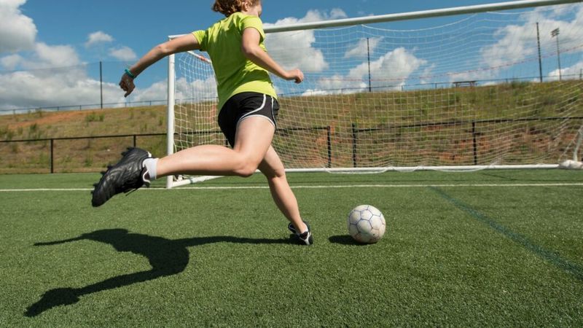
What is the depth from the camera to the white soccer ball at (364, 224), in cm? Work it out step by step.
Edges: (366, 204), (366, 243)
True span across the view ≈ 30.1 cm
Apparent span = 243 − 204 = 39 px
Focal length ≈ 340 px
Depth = focal length × true span / apparent span = 340 × 30.1 / 39 = 262.4 cm
